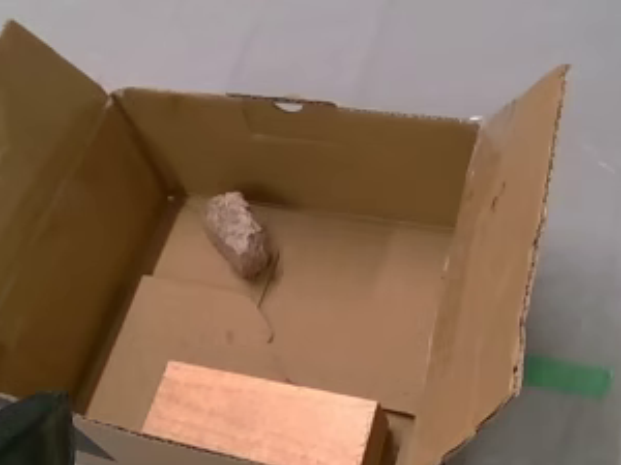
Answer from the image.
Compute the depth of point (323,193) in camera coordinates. The depth is 50.6 centimetres.
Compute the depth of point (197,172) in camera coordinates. The depth is 52.8 centimetres.
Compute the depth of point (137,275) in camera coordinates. The depth is 52.4 centimetres.
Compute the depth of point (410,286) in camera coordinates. The depth is 47.9 centimetres.
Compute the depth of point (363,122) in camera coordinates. The depth is 43.8 centimetres.
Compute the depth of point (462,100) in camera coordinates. The depth is 56.0 centimetres.
